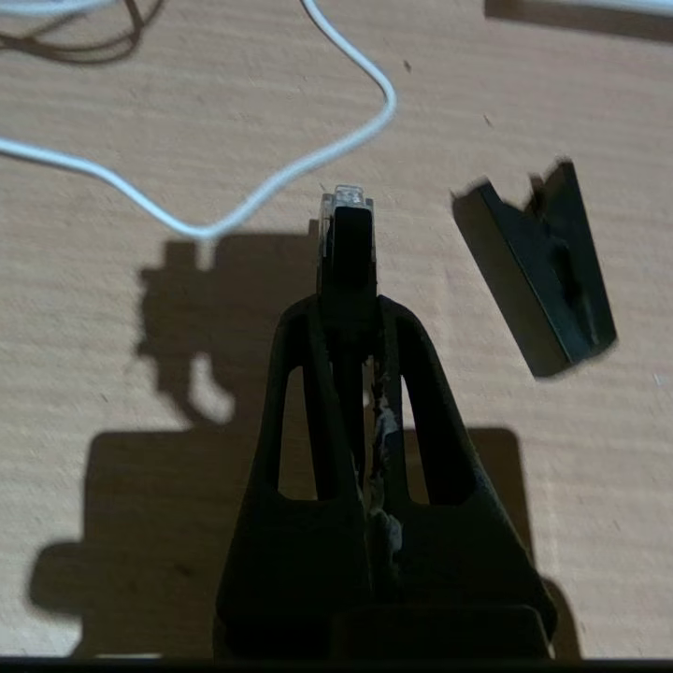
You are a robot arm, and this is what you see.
The real-world length of the small black clip at x=532, y=249 comes to approximately 0.043 meters.
